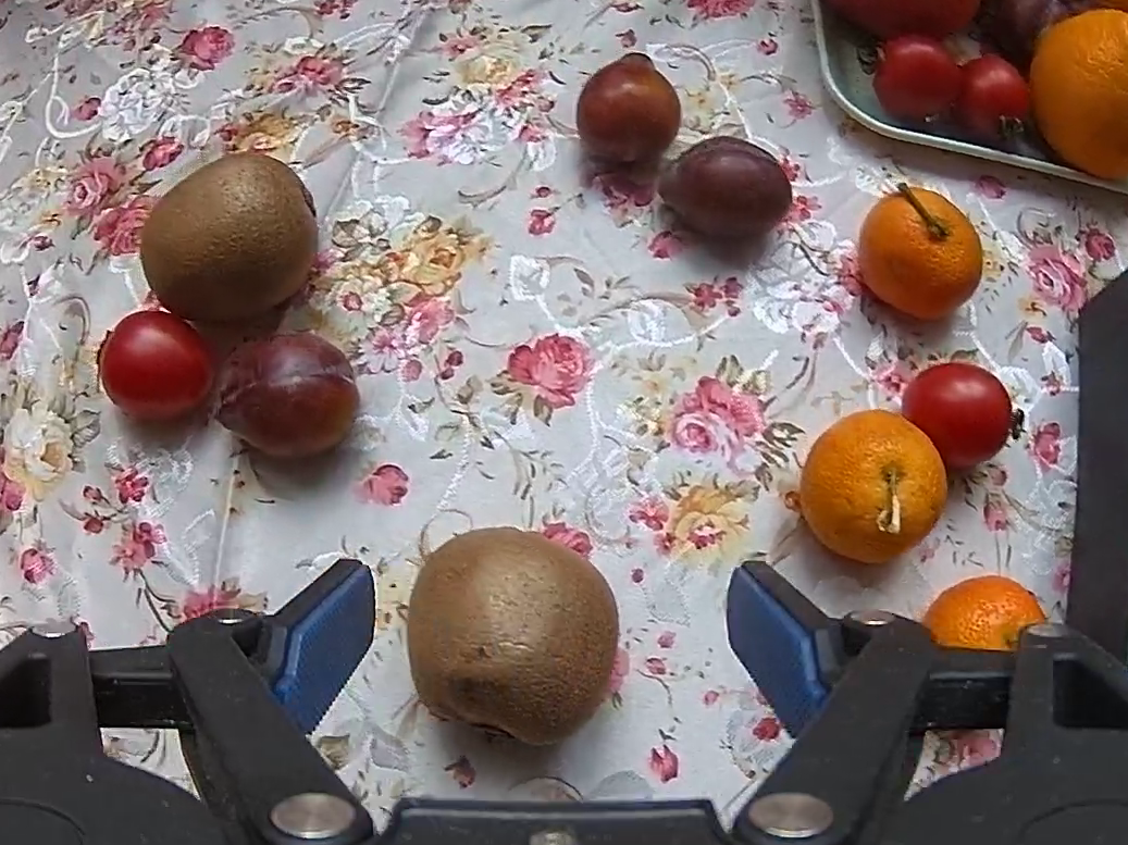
Prompt: Which is horizontally closer to the right edge of the image, the tomato near (153, 364) or the brown kiwi?
Response: The brown kiwi

Prompt: After rotating the image 360 degrees, does the tomato near (153, 364) appear to the left of the brown kiwi?
Response: Yes

Prompt: Splitting the image down the middle, would the right piece hold more or less of the plum than the left piece?
Response: Less

